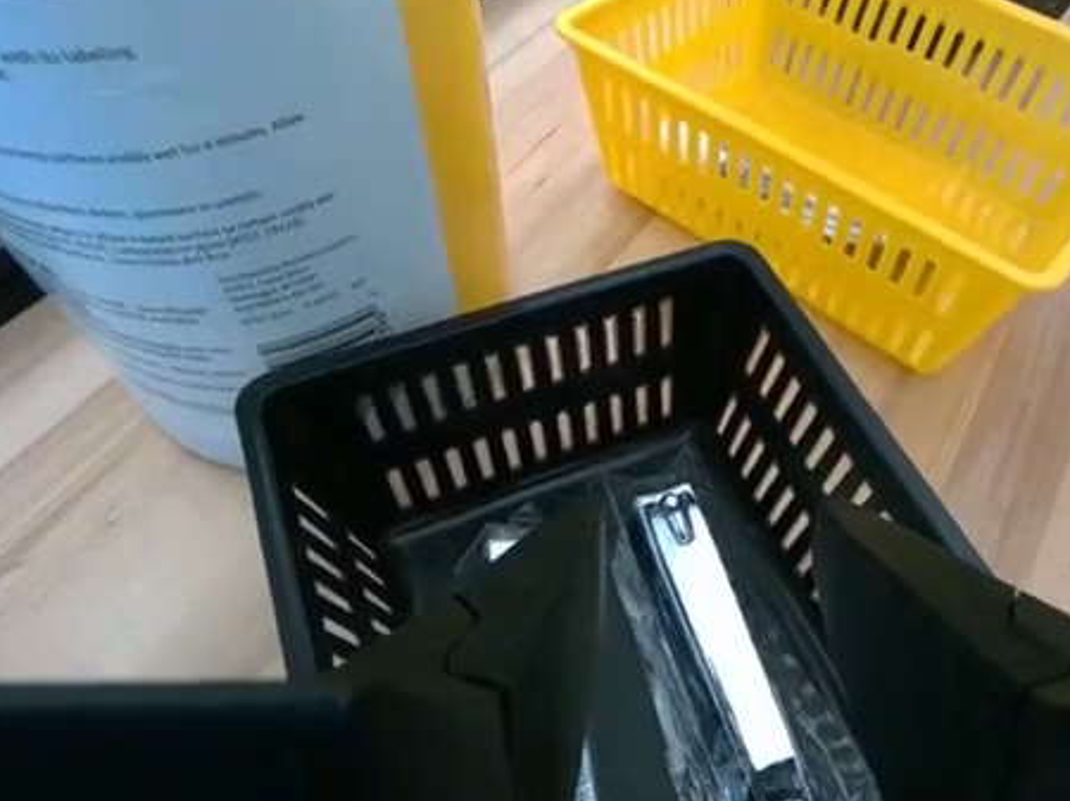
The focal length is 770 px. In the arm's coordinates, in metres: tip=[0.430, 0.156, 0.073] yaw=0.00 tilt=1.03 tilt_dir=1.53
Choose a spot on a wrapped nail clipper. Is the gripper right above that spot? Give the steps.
Wrapped nail clipper: at (714, 659)
Going straight down, the gripper lands at: (671, 695)
Error right in the picture ≈ 0.009 m
Error up in the picture ≈ 0.006 m
Picture right, in the arm's axes = (cos(yaw), sin(yaw)) = (cos(0.00), sin(0.00)) = (1.000, 0.000)
Picture up, in the arm's axes = (-sin(yaw), cos(yaw)) = (0.000, 1.000)
Move = error right × picture right + error up × picture up = 0.009 × (1.000, 0.000) + 0.006 × (0.000, 1.000) = (0.009, 0.006) m
New position = tip + move = (0.430, 0.156) + (0.009, 0.006) = (0.439, 0.162) m
Length of the move = √(0.009² + 0.006²) = 0.011 m
Lined up (within 0.02 m)? 0.011 < 0.02, so yes
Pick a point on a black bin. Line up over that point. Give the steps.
Black bin: at (588, 433)
Going straight down, the gripper lands at: (671, 695)
Error right in the picture ≈ -0.020 m
Error up in the picture ≈ 0.064 m
Picture right, in the arm's axes = (cos(yaw), sin(yaw)) = (cos(0.00), sin(0.00)) = (1.000, 0.000)
Picture up, in the arm's axes = (-sin(yaw), cos(yaw)) = (0.000, 1.000)
Move = error right × picture right + error up × picture up = -0.020 × (1.000, 0.000) + 0.064 × (0.000, 1.000) = (-0.020, 0.064) m
New position = tip + move = (0.430, 0.156) + (-0.020, 0.064) = (0.410, 0.220) m
Length of the move = √((-0.020)² + 0.064²) = 0.067 m
Lined up to begin with (within 0.02 m)? 0.067 ≥ 0.02, so no
